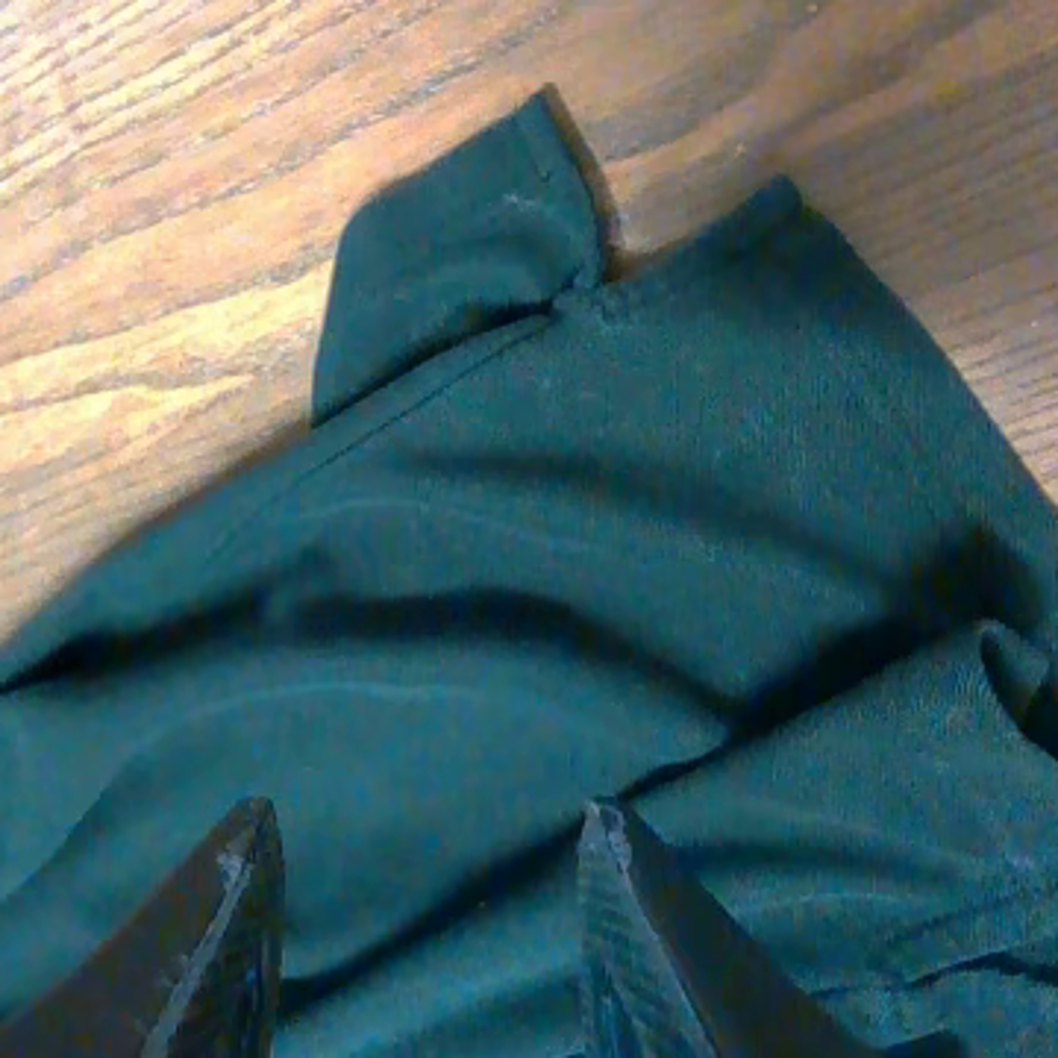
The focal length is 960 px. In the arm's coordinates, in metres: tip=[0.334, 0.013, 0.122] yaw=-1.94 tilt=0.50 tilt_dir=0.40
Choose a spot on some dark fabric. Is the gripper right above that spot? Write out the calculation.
Dark fabric: pixel (648, 559)
Where the gripper would land: (640, 642)
Offset right in the picture ≈ 0.001 m
Offset up in the picture ≈ 0.019 m
Picture right, in the arm's axes = (cos(yaw), sin(yaw)) = (cos(-1.94), sin(-1.94)) = (-0.361, -0.933)
Picture up, in the arm's axes = (-sin(yaw), cos(yaw)) = (0.933, -0.361)
Move = offset right × picture right + offset up × picture up = 0.001 × (-0.361, -0.933) + 0.019 × (0.933, -0.361) = (0.017, -0.008) m
New position = tip + move = (0.334, 0.013) + (0.017, -0.008) = (0.351, 0.005) m
Length of the move = √(0.017² + (-0.008)²) = 0.019 m
Lined up (within 0.02 m)? 0.019 < 0.02, so yes
